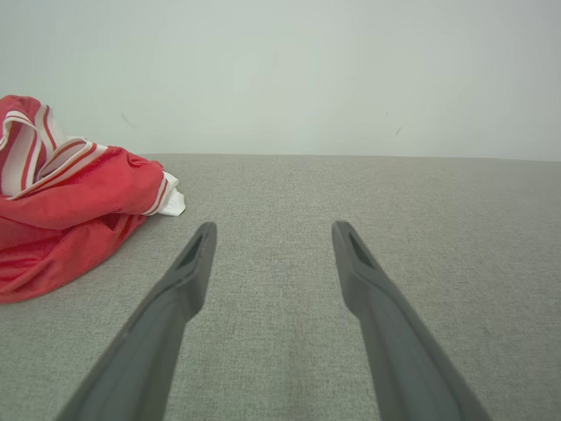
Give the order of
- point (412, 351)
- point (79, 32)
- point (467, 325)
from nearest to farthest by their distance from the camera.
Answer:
point (412, 351)
point (467, 325)
point (79, 32)

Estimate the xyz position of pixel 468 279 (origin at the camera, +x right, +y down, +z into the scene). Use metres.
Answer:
(0.153, 0.056, 0.229)

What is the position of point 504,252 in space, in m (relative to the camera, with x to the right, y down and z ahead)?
(0.203, 0.038, 0.254)

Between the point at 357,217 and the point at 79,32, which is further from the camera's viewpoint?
the point at 79,32

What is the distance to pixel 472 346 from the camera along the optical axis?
0.19 meters

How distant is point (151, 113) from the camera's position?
1.962 ft

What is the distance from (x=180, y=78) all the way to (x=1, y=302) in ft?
1.62

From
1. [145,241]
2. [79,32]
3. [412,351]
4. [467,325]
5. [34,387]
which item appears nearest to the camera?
[412,351]

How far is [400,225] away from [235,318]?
184mm

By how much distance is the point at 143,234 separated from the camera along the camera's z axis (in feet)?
0.89

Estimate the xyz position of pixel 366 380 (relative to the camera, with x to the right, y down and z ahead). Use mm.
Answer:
(53, 105, 169)

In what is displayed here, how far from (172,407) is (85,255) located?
0.473 feet

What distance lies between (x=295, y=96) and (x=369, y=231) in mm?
405

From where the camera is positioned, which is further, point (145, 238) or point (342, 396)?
point (145, 238)

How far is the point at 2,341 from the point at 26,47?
24.54 inches

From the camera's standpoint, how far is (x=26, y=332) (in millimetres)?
188

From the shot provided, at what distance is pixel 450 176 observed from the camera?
38.8 centimetres

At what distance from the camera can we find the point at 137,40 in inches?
20.86

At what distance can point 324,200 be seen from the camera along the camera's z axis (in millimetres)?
319

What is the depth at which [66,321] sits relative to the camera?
0.643ft

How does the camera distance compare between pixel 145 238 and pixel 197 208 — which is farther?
pixel 197 208

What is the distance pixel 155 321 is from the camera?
0.07m

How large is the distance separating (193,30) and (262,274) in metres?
0.51
